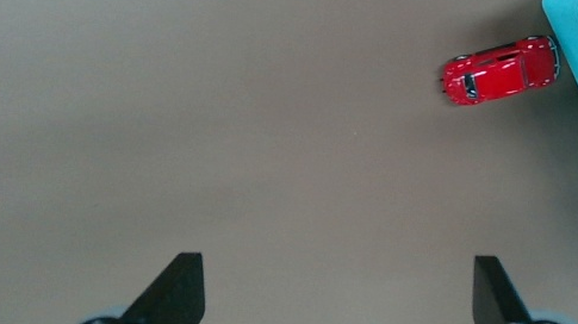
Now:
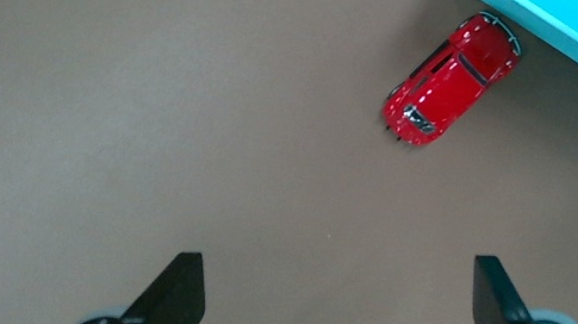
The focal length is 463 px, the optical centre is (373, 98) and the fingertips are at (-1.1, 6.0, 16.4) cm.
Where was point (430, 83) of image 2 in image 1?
[490, 66]
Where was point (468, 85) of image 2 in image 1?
[515, 81]
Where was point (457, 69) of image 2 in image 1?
[513, 66]
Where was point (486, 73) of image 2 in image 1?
[530, 79]
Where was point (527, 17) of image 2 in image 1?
out of view
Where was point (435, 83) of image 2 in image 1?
[493, 68]
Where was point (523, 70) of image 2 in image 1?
[550, 91]
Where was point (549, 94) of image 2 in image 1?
[557, 116]
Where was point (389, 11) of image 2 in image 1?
[487, 1]
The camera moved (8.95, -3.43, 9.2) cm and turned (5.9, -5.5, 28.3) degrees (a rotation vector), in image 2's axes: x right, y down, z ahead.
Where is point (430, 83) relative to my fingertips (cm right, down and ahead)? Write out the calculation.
In image 1: (490, 66)
Lens distortion: small
With the camera's turn undone = (490, 66) rotated by (-5.9, 5.5, -28.3) degrees = (517, 48)
Disparity in x = 517 - 430 = 87 px
Pixels from centre = 517 - 373 = 144 px
Depth = (focal length * move right - pixels from centre * move ahead) / disparity = (463 * 8.95 - 144 * 9.2) / 87 = (4143.85 - 1324.8) / 87 = 2819.05 / 87 = 32.4 cm
Right of the camera = (x - centre x) * depth / focal length = (430 - 373) * 32.4 / 463 = 4.0 cm
Down from the camera = (y - centre y) * depth / focal length = (83 - 98) * 32.4 / 463 = -1.0 cm
From the fingertips = (right, down, depth) - fingertips = (4.0, -1.0, 32.4) - (-1.1, 6.0, 16.4) = (5.1, -7.0, 16.0) cm
Would closing now pinch that exact spot? no
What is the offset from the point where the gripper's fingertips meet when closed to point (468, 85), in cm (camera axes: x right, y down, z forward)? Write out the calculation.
In image 1: (515, 81)
Lens distortion: small
With the camera's turn undone = (515, 81) rotated by (-5.9, 5.5, -28.3) degrees = (548, 49)
Disparity in x = 548 - 468 = 80 px
Pixels from centre = 548 - 373 = 175 px
Depth = (focal length * move right - pixels from centre * move ahead) / disparity = (463 * 8.95 - 175 * 9.2) / 80 = (4143.85 - 1610) / 80 = 2533.85 / 80 = 31.7 cm
Right of the camera = (x - centre x) * depth / focal length = (468 - 373) * 31.7 / 463 = 6.5 cm
Down from the camera = (y - centre y) * depth / focal length = (85 - 98) * 31.7 / 463 = -0.9 cm
From the fingertips = (right, down, depth) - fingertips = (6.5, -0.9, 31.7) - (-1.1, 6.0, 16.4) = (7.6, -6.9, 15.3) cm
Would closing now pinch that exact spot? no
